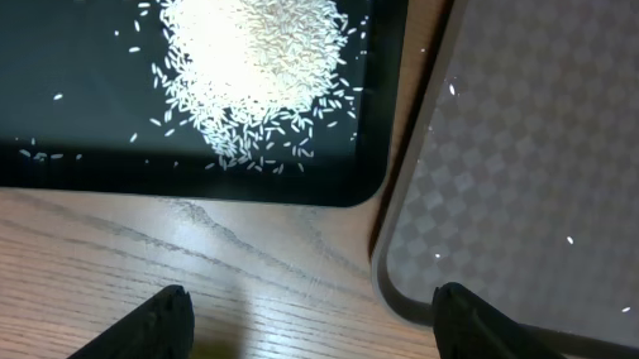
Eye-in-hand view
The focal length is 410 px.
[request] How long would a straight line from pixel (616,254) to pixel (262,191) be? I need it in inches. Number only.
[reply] 10.8
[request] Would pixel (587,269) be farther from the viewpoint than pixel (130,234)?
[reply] yes
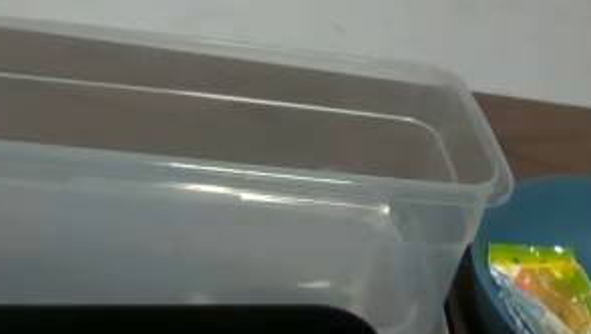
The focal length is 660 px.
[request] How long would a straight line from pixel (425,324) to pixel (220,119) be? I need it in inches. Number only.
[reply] 6.6
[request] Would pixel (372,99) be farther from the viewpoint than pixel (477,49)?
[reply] no
